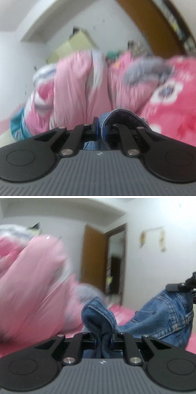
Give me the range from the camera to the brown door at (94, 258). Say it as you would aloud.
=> Two hundred forty-eight centimetres
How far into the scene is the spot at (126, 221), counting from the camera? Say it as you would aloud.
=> Two hundred four centimetres
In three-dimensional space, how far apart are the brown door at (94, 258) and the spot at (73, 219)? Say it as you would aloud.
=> One hundred nine centimetres
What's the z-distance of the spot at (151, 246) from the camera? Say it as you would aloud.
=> One hundred fifty-nine centimetres
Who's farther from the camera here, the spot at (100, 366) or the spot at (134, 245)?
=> The spot at (134, 245)
